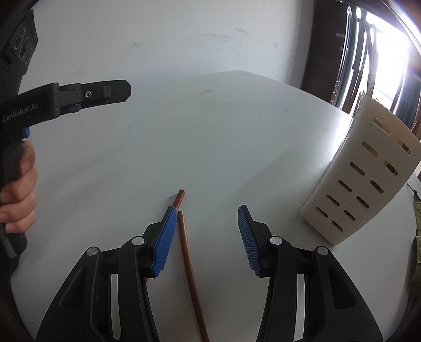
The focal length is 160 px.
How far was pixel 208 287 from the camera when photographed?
0.142m

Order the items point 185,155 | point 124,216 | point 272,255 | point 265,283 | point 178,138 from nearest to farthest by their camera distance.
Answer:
point 272,255
point 265,283
point 124,216
point 185,155
point 178,138

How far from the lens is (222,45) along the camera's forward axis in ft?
2.285

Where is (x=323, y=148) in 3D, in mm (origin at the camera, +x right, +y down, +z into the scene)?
(274, -59, 320)

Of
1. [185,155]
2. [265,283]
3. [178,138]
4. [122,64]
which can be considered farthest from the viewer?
[122,64]

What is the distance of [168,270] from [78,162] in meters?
0.298

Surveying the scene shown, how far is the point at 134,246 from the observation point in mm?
72

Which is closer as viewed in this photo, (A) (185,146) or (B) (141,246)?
(B) (141,246)

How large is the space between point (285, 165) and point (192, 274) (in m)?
0.236

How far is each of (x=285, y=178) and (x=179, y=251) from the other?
19.9 centimetres

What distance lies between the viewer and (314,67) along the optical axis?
1338 millimetres

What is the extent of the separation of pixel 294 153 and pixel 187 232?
255mm

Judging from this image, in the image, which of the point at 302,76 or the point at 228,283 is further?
the point at 302,76

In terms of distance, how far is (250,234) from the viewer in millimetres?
86

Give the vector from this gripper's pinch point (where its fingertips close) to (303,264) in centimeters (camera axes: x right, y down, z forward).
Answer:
(4.3, 0.7, -7.0)

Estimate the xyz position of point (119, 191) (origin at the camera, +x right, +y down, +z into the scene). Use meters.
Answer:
(-0.143, 0.029, 0.226)

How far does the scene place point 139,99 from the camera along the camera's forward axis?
19.59 inches

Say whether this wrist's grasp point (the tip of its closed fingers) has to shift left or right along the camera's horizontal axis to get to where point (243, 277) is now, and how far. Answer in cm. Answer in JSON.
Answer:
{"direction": "right", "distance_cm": 3.5}

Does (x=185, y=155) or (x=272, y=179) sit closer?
(x=272, y=179)

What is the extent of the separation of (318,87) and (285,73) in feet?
1.974

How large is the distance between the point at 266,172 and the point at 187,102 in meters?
0.337

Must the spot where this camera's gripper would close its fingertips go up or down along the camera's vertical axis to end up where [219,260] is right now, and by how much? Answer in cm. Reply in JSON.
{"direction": "down", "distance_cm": 6.2}

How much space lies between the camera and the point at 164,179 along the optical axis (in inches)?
9.67

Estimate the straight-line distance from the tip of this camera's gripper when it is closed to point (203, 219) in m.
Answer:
0.077

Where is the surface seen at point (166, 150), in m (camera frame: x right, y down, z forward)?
(-0.083, -0.042, 0.294)

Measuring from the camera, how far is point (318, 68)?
1.309 metres

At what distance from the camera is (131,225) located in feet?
0.620
